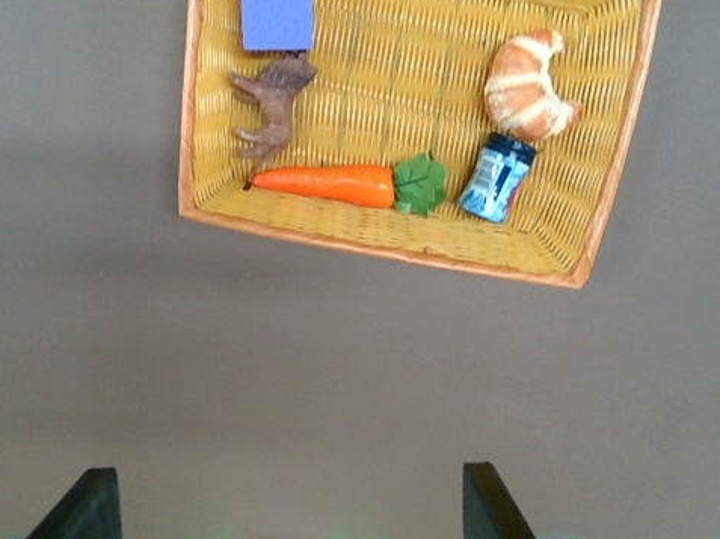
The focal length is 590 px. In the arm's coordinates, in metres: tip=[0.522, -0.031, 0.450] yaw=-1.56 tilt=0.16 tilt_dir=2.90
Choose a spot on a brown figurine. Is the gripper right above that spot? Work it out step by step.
Brown figurine: pixel (276, 85)
Spot straight below the gripper: (335, 202)
Error right in the picture ~ -0.053 m
Error up in the picture ~ 0.111 m
Picture right, in the arm's axes = (cos(yaw), sin(yaw)) = (cos(-1.56), sin(-1.56)) = (0.011, -1.000)
Picture up, in the arm's axes = (-sin(yaw), cos(yaw)) = (1.000, 0.011)
Move = error right * picture right + error up * picture up = -0.053 * (0.011, -1.000) + 0.111 * (1.000, 0.011) = (0.110, 0.054) m
Target = tip + move = (0.522, -0.031) + (0.110, 0.054) = (0.632, 0.023) m
Distance to move = sqrt(0.110**2 + 0.054**2) = 0.123 m
Lined up (within 0.02 m)? 0.123 >= 0.02, so no
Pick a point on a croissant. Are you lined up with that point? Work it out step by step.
Croissant: pixel (526, 106)
Spot straight below the gripper: (335, 202)
Error right in the picture ~ 0.172 m
Error up in the picture ~ 0.091 m
Picture right, in the arm's axes = (cos(yaw), sin(yaw)) = (cos(-1.56), sin(-1.56)) = (0.011, -1.000)
Picture up, in the arm's axes = (-sin(yaw), cos(yaw)) = (1.000, 0.011)
Move = error right * picture right + error up * picture up = 0.172 * (0.011, -1.000) + 0.091 * (1.000, 0.011) = (0.093, -0.171) m
Target = tip + move = (0.522, -0.031) + (0.093, -0.171) = (0.615, -0.202) m
Distance to move = sqrt(0.093**2 + (-0.171)**2) = 0.195 m
Lined up (within 0.02 m)? 0.195 >= 0.02, so no
